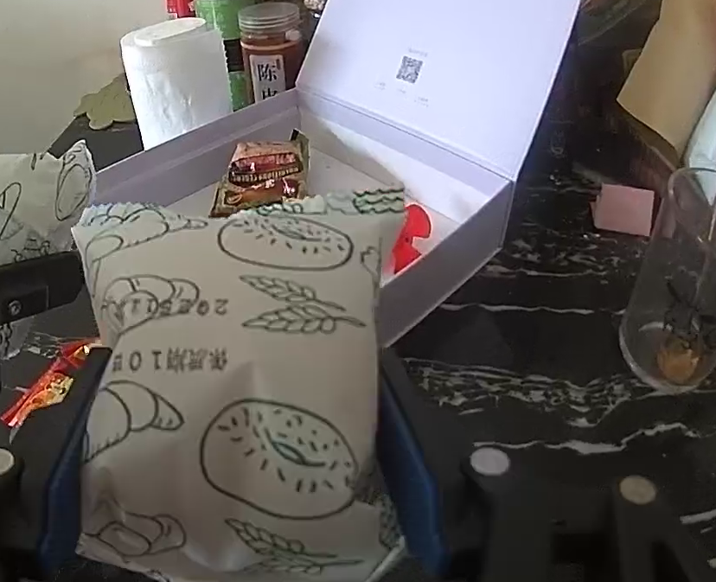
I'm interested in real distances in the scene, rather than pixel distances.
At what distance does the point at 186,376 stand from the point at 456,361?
0.24 metres

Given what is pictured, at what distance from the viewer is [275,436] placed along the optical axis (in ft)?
0.29

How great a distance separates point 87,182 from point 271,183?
217mm

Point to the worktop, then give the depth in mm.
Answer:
(547,443), 272 mm

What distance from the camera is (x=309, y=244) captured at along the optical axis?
0.11 metres

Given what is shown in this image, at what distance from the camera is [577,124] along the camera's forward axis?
0.43 metres

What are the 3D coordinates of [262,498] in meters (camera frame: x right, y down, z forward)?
(-0.015, 0.036, 0.085)

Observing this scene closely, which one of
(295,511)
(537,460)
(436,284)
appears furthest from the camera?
(436,284)

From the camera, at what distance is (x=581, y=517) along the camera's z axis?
78mm

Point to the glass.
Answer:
(703, 287)

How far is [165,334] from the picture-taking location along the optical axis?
0.09 meters

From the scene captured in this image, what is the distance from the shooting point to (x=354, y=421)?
0.305 ft

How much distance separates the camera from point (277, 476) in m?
0.09

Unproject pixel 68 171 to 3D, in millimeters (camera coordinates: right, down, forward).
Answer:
(-96, -39, 156)

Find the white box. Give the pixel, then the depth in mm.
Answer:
[469, 244], 333 mm

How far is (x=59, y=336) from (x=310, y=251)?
0.28m

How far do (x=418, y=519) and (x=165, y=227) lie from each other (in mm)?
80

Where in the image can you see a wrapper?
[50, 386]

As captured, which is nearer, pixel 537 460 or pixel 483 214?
pixel 537 460

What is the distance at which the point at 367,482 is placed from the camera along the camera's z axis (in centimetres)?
9.3

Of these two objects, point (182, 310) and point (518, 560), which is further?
point (182, 310)
